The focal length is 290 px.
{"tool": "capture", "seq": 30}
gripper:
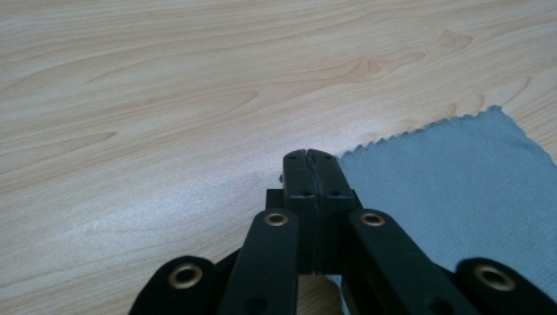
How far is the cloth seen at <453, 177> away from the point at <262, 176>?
13.6 centimetres
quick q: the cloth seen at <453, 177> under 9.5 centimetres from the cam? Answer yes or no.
no
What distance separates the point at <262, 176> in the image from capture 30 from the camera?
18.1 centimetres
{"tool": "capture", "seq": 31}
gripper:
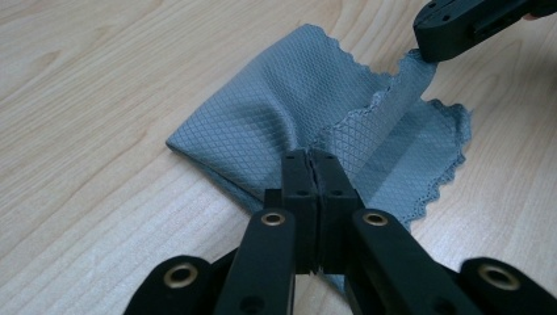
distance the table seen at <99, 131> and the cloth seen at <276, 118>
9.9 centimetres
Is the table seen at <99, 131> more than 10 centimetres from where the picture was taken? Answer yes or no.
yes
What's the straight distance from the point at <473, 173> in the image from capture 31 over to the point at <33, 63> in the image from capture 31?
26.9 centimetres
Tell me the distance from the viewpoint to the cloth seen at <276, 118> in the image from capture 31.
13.8 centimetres
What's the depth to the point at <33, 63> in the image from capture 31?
17.8 centimetres
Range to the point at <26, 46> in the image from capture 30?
20.2 centimetres
